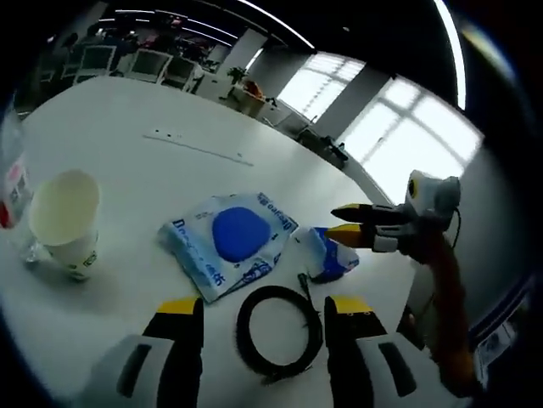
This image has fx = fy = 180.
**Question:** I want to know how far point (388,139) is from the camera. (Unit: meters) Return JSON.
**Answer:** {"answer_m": 2.01}

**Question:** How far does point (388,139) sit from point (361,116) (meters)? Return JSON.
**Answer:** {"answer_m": 0.69}

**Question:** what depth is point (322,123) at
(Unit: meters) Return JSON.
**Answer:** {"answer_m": 2.94}

